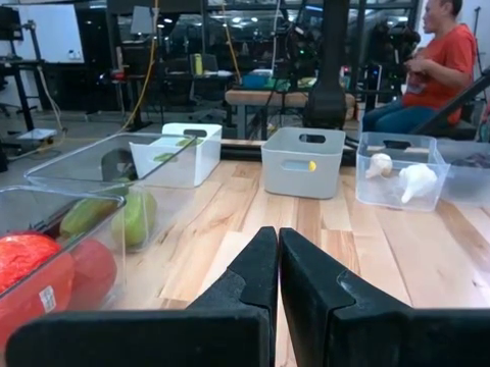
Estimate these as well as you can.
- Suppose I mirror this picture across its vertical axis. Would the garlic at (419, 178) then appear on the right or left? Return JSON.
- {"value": "left"}
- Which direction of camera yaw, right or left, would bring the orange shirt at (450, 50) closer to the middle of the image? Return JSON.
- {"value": "right"}
